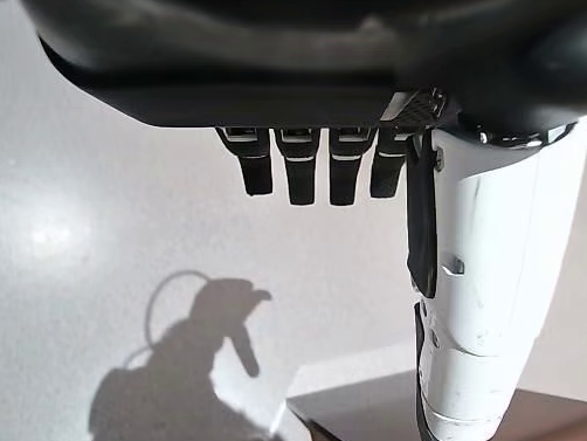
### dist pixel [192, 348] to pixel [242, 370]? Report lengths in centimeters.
8.4 cm

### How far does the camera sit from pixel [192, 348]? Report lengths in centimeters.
58.6 cm

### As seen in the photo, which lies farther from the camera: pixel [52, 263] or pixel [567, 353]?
pixel [567, 353]

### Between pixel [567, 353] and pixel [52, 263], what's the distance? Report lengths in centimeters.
93.8 cm

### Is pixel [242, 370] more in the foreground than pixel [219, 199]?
yes

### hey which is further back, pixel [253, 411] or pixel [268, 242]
pixel [268, 242]

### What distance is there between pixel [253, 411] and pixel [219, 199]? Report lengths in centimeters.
35.3 cm

